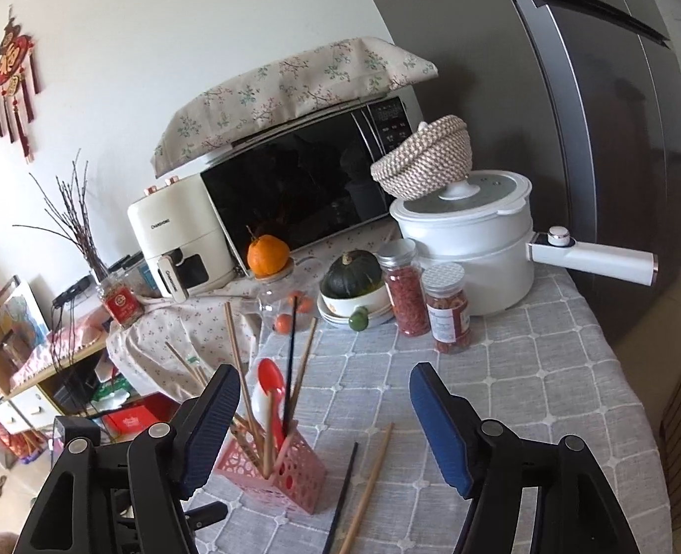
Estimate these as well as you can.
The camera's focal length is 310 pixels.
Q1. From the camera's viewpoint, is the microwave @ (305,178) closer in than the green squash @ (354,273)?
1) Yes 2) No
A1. 2

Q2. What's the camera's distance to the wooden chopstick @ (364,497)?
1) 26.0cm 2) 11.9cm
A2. 1

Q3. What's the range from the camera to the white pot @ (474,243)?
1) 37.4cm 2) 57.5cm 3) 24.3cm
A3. 1

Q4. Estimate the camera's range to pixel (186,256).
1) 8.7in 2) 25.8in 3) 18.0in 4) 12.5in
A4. 2

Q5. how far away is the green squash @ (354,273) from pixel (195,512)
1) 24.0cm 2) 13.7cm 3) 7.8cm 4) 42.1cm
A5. 4

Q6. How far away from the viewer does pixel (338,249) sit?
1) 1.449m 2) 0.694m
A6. 2

